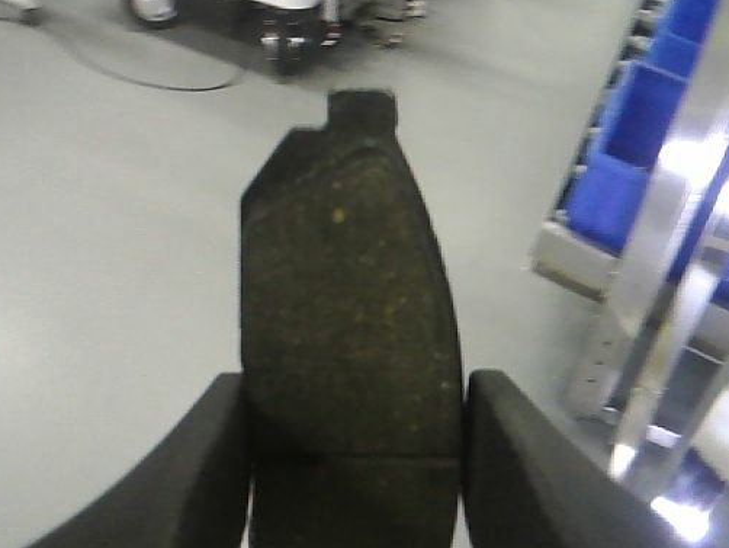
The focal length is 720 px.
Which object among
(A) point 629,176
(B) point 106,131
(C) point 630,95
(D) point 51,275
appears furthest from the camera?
(B) point 106,131

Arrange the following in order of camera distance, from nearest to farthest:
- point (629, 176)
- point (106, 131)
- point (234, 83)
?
point (629, 176)
point (106, 131)
point (234, 83)

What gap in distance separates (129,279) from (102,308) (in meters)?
0.091

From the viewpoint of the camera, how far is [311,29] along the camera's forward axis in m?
2.100

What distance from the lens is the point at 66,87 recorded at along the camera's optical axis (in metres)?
2.025

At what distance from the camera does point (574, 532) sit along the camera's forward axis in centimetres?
7.6

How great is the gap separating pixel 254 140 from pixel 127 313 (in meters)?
0.662

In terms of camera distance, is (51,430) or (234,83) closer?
(51,430)

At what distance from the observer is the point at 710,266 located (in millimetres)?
1034

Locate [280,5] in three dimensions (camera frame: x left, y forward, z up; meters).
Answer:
(0.232, 1.963, 0.747)

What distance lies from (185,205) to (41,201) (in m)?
0.330

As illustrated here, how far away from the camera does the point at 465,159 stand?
1.846 m

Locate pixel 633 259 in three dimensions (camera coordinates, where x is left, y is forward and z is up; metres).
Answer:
(-0.382, 1.022, 0.021)

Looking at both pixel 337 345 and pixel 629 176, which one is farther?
pixel 629 176

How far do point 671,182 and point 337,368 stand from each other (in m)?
0.913

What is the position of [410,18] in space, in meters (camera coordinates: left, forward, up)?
(-0.151, 2.336, 0.845)

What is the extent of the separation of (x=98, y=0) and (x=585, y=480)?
2.674 metres

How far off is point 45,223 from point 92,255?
0.163 m

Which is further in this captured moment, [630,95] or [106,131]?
[106,131]

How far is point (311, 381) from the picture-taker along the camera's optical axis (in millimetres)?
109

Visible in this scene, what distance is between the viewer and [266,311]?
0.110 meters

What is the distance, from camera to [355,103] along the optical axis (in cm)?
11.3

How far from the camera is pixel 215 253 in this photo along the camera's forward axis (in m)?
1.584
